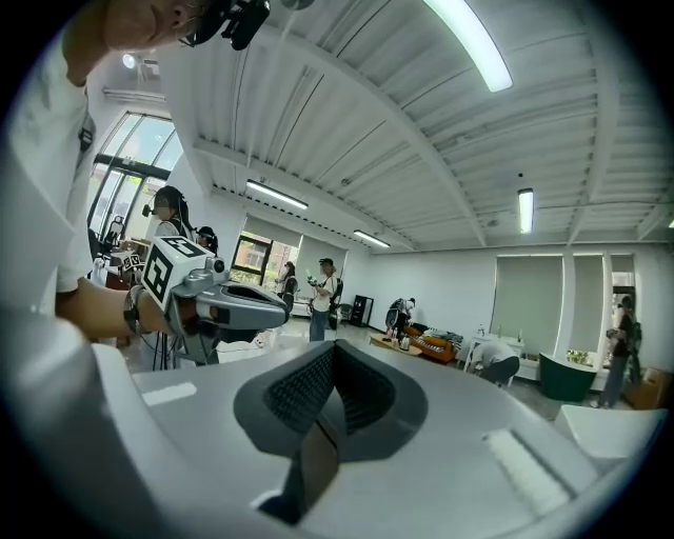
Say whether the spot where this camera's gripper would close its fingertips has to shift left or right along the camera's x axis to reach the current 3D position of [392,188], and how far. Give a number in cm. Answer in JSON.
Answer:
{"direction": "right", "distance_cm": 88.4}

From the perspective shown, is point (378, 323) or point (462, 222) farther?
point (378, 323)

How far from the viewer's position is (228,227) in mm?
3710

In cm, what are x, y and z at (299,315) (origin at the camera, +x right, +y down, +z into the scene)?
(-117.8, 158.2, 473.4)

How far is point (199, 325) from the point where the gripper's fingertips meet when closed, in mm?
159

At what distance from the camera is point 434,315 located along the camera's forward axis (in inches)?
143.43

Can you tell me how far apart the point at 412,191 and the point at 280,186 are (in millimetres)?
2509

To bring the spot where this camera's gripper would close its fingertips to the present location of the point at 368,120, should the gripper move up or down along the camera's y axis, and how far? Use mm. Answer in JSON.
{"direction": "up", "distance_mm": 1527}

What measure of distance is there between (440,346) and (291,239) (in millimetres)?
4796

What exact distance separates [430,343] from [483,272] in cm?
208.6

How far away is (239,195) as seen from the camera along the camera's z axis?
12.050 feet

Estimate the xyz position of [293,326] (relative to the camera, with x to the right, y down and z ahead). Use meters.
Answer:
(-1.091, 1.542, 3.694)

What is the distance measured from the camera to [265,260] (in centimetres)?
441.0

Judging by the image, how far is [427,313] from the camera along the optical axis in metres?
3.82

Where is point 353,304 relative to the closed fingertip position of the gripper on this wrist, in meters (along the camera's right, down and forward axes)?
(0.582, 1.428, 5.593)

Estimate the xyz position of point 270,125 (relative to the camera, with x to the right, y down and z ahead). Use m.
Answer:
(-0.827, -1.701, 1.495)

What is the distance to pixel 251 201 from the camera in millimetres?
3848

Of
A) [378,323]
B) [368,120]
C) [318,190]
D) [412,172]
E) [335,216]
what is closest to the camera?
[368,120]

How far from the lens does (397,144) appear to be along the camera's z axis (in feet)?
4.93

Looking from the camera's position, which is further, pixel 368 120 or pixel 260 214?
pixel 260 214

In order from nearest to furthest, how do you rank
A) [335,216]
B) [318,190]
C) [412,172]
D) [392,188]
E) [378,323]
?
[412,172] → [392,188] → [318,190] → [335,216] → [378,323]

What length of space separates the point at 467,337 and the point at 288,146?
501.4 centimetres

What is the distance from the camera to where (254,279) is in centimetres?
426.2

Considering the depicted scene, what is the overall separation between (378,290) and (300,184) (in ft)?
13.42

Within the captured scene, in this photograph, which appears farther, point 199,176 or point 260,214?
point 260,214

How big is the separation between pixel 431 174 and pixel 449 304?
10.330 ft

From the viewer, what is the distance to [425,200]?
236.5cm
